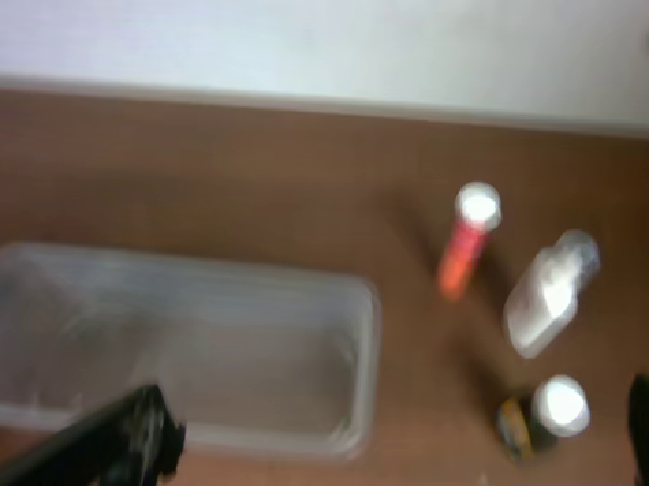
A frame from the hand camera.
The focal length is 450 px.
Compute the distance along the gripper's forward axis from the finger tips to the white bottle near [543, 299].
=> 9.9 in
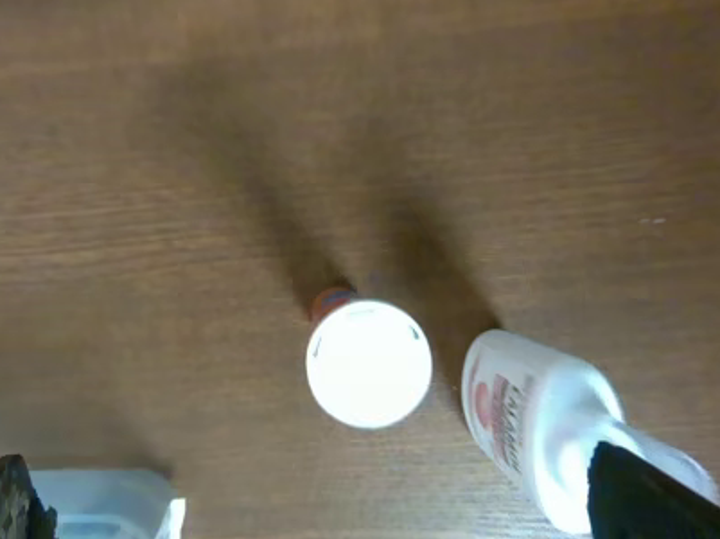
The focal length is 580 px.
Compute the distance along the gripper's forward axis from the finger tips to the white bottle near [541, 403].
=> 3.7 in
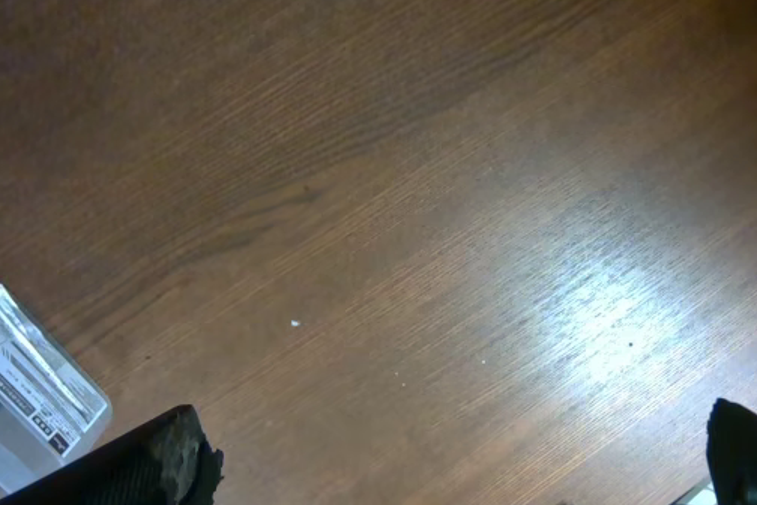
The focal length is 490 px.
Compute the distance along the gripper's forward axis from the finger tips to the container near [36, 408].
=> 4.5 in
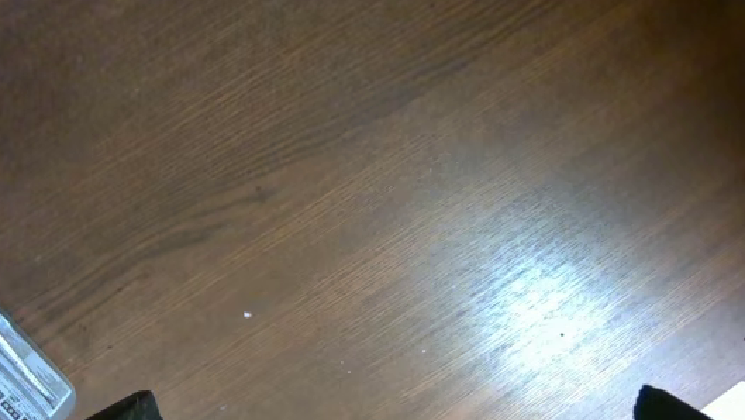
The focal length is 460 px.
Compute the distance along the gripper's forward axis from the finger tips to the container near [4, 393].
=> 4.5 in
